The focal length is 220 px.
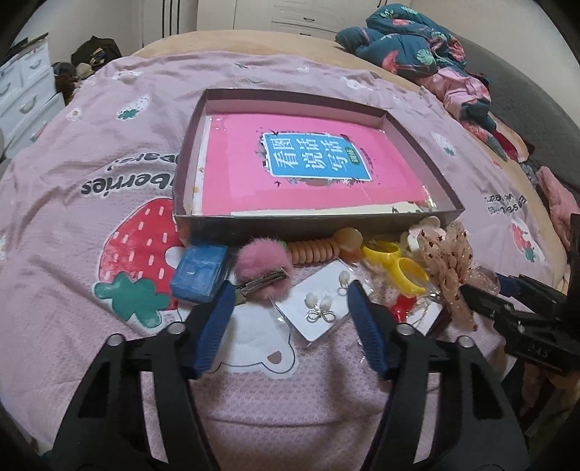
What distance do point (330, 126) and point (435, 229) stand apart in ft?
0.695

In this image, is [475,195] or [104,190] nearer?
[104,190]

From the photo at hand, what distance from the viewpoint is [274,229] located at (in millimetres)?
157

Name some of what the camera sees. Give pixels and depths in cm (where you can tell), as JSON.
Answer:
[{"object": "earring card", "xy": [319, 308], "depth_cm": 14.1}, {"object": "bed", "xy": [73, 217]}, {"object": "box", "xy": [189, 152], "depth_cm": 18.5}]

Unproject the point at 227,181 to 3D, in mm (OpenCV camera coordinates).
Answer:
(-60, -47, 206)

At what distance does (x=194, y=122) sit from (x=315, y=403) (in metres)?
0.276

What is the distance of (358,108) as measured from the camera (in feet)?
1.044

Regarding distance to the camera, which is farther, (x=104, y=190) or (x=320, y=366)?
(x=104, y=190)

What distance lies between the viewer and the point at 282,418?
102 millimetres

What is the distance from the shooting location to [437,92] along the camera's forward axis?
2.481ft

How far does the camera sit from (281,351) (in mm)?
130

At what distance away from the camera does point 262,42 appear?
28.06 inches

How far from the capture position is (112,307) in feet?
0.353

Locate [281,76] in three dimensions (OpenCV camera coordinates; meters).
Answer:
(-0.016, -0.314, 0.377)

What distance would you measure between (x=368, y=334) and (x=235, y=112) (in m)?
0.314

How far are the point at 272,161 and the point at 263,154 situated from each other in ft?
0.045

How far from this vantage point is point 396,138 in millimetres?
317

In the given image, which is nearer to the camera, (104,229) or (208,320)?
(208,320)
